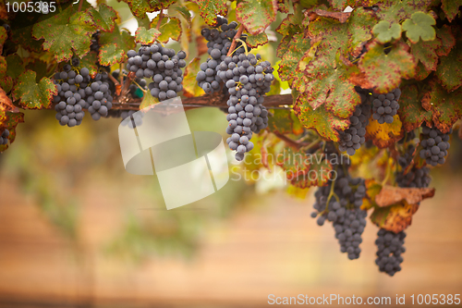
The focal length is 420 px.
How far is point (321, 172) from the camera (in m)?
0.77
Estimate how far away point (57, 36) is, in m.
0.60
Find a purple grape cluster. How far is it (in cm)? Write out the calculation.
Location: (246, 99)
Endpoints: (242, 159), (248, 55)
Apparent span = √((248 - 242)² + (159 - 55)²) = 104 px
Physical span ≈ 14.7 cm
Distance = focal length × physical span / apparent span = 420 × 14.7 / 104 = 59.4 cm
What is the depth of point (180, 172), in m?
0.72
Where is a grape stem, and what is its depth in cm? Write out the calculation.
Location: (236, 40)
Endpoints: (227, 55), (243, 25)
Apparent span = √((243 - 227)² + (55 - 25)²) = 34 px
Physical span ≈ 4.9 cm
Distance = focal length × physical span / apparent span = 420 × 4.9 / 34 = 60.5 cm
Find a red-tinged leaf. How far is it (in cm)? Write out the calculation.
Location: (66, 32)
Endpoints: (33, 35), (95, 30)
Apparent span = √((95 - 33)² + (35 - 30)²) = 62 px
Physical span ≈ 9.0 cm
Distance = focal length × physical span / apparent span = 420 × 9.0 / 62 = 61.0 cm
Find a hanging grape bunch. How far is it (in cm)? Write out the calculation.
Location: (218, 54)
Endpoints: (205, 92), (230, 22)
Apparent span = √((230 - 205)² + (92 - 22)²) = 74 px
Physical span ≈ 11.0 cm
Distance = focal length × physical span / apparent span = 420 × 11.0 / 74 = 62.4 cm
